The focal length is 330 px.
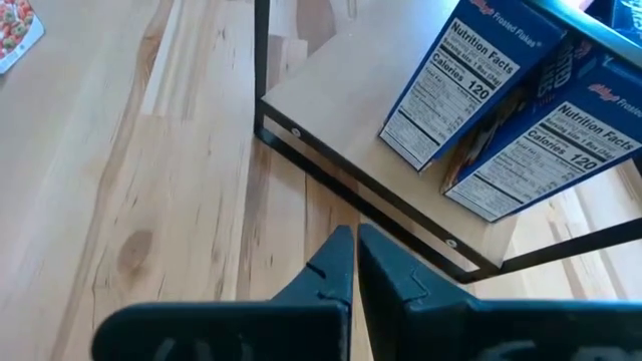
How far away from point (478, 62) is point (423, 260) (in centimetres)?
15.2

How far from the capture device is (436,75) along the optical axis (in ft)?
0.55

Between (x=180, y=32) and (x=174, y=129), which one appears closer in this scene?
(x=174, y=129)

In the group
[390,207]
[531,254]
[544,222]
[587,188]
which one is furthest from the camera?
[587,188]

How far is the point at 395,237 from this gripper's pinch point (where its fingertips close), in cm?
15.3

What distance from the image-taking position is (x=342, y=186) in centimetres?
26.0

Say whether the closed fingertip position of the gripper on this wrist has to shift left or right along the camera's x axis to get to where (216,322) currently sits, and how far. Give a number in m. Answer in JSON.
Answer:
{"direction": "left", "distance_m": 0.023}

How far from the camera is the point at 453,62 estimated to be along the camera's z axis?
0.16m

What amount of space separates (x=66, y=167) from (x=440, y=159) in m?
0.26

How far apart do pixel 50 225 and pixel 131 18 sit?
19.6 cm

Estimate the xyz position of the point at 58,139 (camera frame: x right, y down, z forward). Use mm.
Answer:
(-191, -29, 229)

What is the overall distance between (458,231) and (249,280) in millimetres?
142

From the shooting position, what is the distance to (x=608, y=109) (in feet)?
0.43

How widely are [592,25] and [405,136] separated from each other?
4.65 inches

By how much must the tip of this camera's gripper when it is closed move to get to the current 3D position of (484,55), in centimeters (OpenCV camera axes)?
(6.1, -7.5, 3.7)

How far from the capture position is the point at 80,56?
263 millimetres

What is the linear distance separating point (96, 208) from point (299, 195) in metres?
0.14

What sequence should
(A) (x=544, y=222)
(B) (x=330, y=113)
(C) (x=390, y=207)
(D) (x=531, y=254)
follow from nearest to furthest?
(D) (x=531, y=254)
(B) (x=330, y=113)
(C) (x=390, y=207)
(A) (x=544, y=222)

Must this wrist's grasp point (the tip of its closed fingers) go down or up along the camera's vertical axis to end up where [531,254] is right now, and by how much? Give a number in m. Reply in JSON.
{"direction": "down", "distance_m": 0.024}

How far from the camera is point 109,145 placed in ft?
0.77

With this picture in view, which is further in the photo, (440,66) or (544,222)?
(544,222)

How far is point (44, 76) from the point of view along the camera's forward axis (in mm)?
248

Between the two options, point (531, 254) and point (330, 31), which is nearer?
point (531, 254)

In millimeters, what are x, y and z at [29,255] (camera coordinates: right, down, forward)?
(-179, 44, 194)

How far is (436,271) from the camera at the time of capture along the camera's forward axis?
0.25 m

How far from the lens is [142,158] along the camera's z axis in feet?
0.78

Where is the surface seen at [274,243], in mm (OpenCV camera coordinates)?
(-37, 44, 230)
